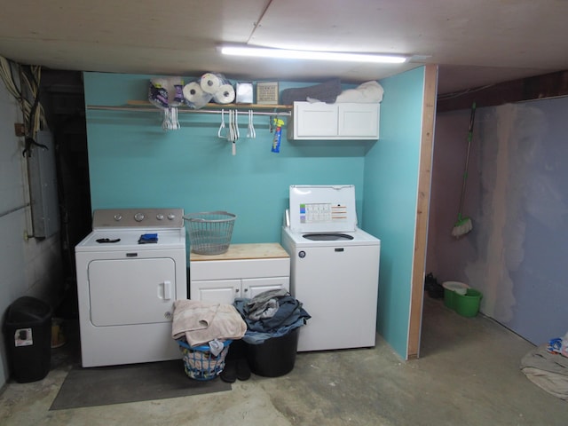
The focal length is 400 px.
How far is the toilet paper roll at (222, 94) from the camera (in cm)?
311.5
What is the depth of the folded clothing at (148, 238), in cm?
296.5
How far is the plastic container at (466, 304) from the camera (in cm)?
383.8
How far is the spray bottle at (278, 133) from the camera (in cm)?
328.7
